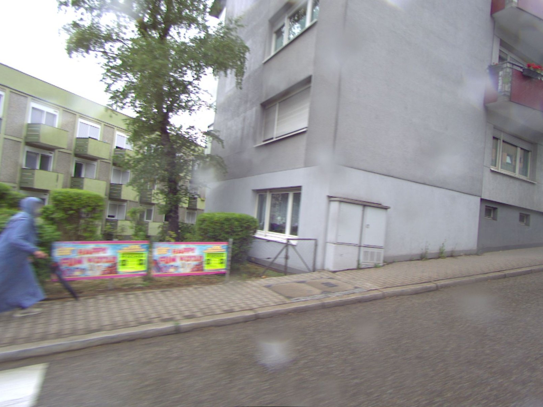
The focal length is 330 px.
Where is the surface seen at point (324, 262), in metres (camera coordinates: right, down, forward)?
(1.19, 1.26, 7.44)

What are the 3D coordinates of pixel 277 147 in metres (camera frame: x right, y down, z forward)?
(0.16, -1.56, 9.72)

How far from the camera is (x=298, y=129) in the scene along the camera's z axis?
9265mm

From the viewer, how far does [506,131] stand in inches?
459

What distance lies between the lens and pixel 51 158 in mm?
22677

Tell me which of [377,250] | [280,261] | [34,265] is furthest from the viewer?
[280,261]

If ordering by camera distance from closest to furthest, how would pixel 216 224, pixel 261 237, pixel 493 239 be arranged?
1. pixel 216 224
2. pixel 261 237
3. pixel 493 239

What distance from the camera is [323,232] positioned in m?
7.58

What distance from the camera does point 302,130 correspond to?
8590 millimetres

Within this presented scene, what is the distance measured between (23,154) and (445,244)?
78.8 ft

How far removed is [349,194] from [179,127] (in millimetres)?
8094

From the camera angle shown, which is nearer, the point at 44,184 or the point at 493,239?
the point at 493,239

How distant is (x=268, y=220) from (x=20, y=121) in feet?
63.5

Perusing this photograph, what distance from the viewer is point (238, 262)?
7.92 metres

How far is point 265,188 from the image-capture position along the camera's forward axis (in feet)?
34.3

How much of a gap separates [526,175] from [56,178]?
2526cm

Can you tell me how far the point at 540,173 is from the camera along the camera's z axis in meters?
12.6

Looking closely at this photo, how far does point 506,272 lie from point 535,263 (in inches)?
65.4

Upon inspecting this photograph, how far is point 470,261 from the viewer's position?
8854 mm

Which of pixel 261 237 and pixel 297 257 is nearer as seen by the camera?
pixel 297 257

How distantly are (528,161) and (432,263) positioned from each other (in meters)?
7.07

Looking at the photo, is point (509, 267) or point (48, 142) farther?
point (48, 142)

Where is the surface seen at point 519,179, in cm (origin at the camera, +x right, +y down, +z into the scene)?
(879, -81, 1185)
